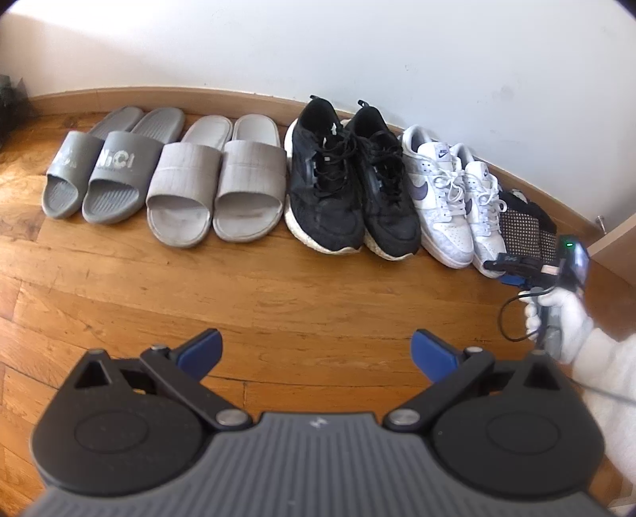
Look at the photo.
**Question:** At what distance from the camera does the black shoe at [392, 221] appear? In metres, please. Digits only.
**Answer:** 0.425

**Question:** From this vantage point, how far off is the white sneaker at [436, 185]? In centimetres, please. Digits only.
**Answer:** 43.9

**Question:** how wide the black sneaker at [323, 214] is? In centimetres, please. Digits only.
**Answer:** 9.1

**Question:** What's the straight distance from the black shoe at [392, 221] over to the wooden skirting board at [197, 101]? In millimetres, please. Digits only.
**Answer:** 405

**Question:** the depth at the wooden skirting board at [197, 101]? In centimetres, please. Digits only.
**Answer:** 45.3

